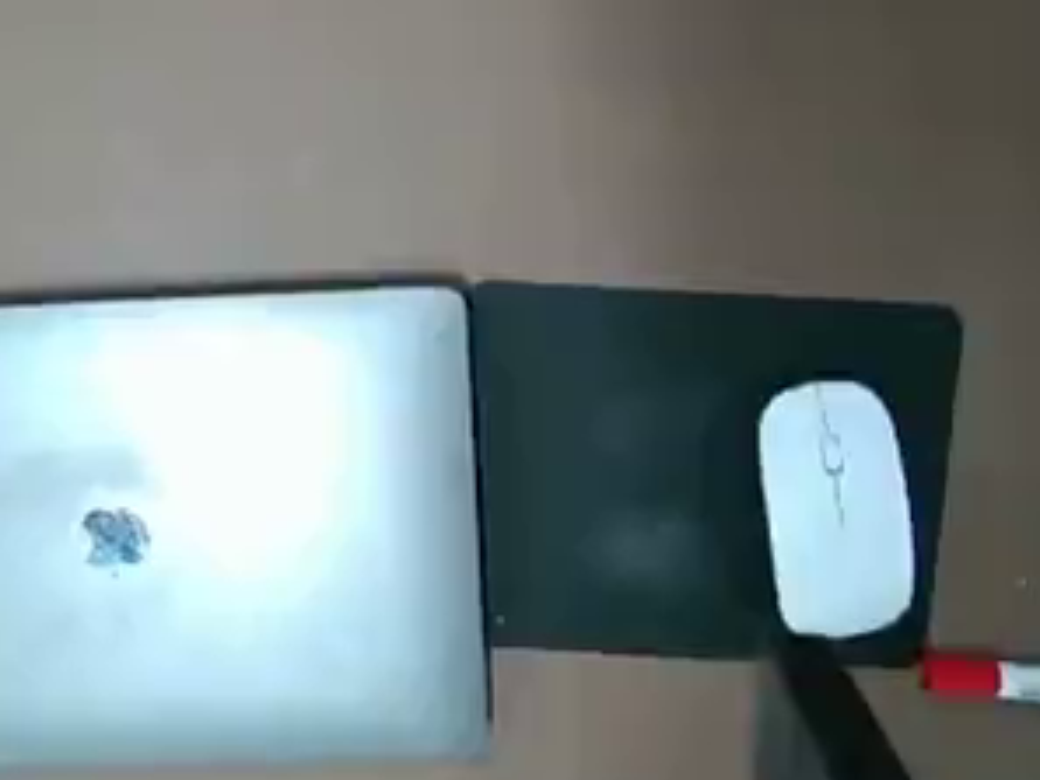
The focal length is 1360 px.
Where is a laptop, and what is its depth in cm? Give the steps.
Pixel: (180, 515)
Endpoints: (111, 302), (130, 764)
Apparent size = sqrt((130 - 111)^2 + (764 - 302)^2) = 462 px
True size ≈ 20.8 cm
Depth = focal length * true size / apparent size = 1360 * 20.8 / 462 = 61.2 cm
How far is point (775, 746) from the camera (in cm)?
13.1
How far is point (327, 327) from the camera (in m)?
0.56
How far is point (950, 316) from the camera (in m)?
0.57
